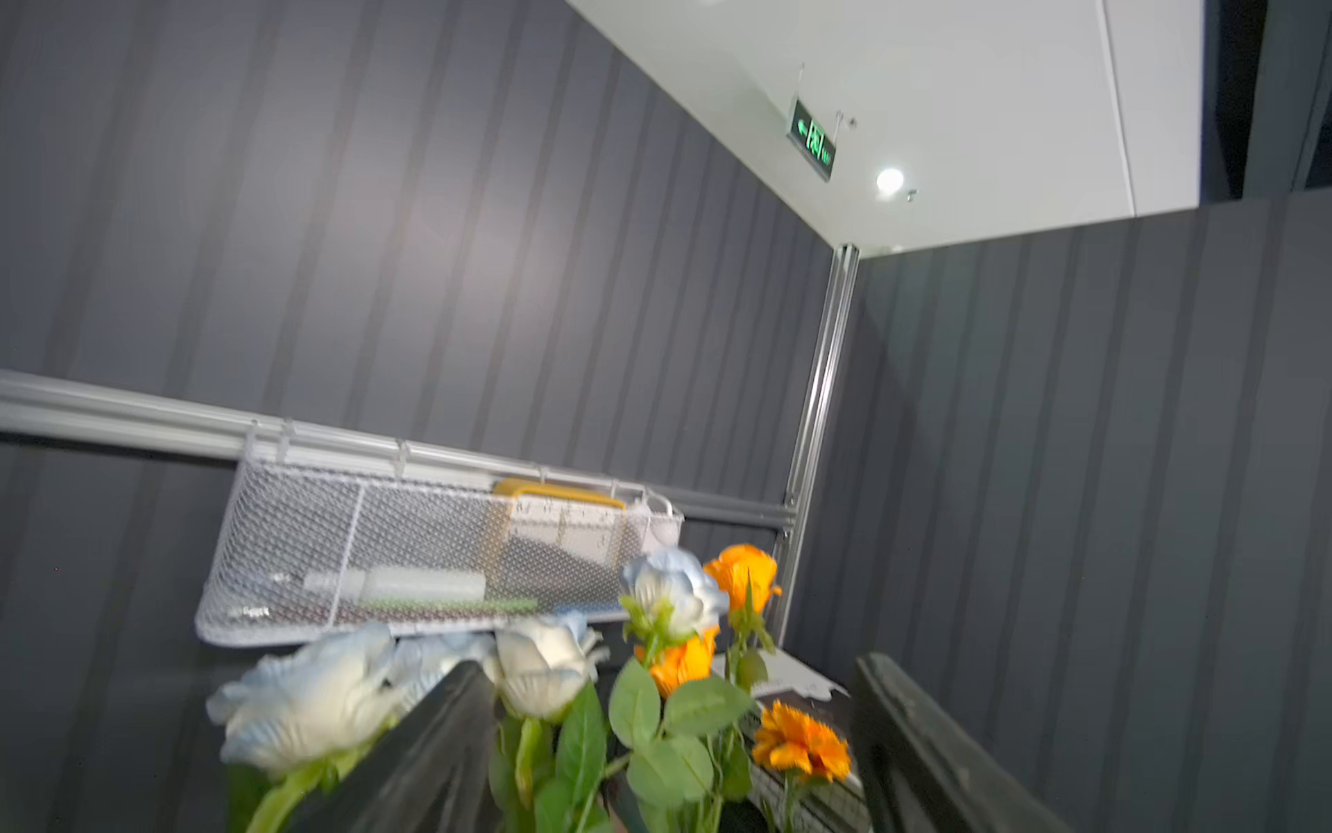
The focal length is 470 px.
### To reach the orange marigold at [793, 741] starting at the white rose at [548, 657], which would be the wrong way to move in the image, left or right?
left

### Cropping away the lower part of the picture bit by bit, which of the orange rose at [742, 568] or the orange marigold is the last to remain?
the orange rose

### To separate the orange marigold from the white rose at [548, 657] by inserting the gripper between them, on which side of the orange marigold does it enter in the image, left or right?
left

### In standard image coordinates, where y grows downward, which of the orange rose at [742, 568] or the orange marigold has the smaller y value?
the orange rose

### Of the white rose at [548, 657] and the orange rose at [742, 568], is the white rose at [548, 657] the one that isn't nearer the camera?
no

